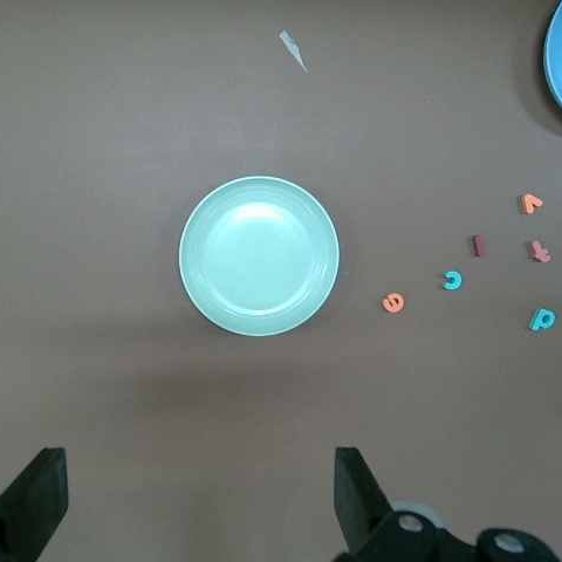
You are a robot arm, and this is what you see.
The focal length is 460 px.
The left/right gap between the gripper fingers and the green plate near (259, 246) measures 5 centimeters right.
In the camera picture, the jaws need to travel toward the green plate by going up.
The green plate has a depth from the camera of 58 centimeters.
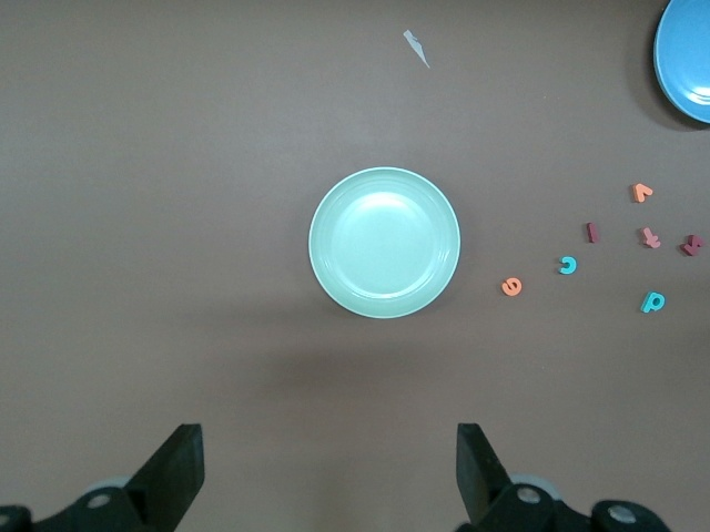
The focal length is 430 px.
The left/right gap between the gripper fingers and the green plate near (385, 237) measures 5 centimeters right.
In the camera picture, the jaws need to travel toward the green plate by going up.
The green plate has a depth from the camera of 58 centimeters.
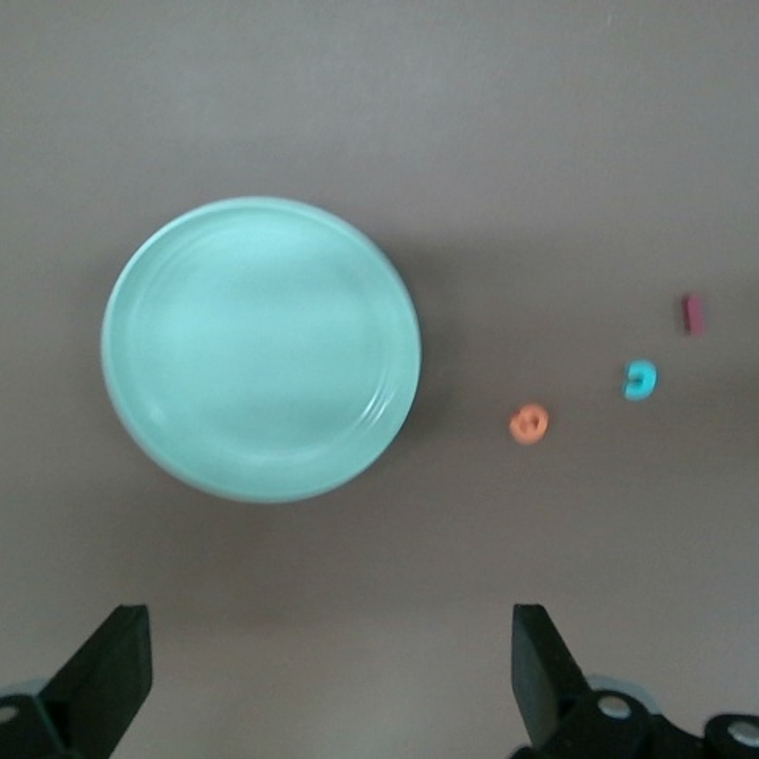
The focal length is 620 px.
The left/right gap between the gripper fingers and the green plate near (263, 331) measures 6 centimeters left.
In the camera picture, the jaws need to travel toward the green plate by going up.
The green plate has a depth from the camera of 40 centimeters.
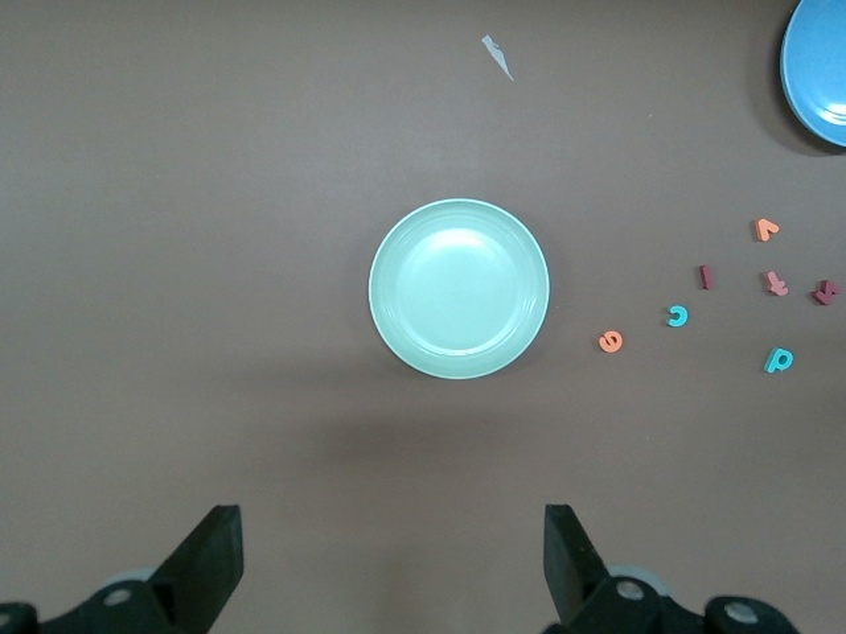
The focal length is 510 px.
The left/right gap between the gripper fingers and the green plate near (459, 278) measures 5 centimeters right.
In the camera picture, the jaws need to travel toward the green plate by going up.
The green plate has a depth from the camera of 58 centimeters.
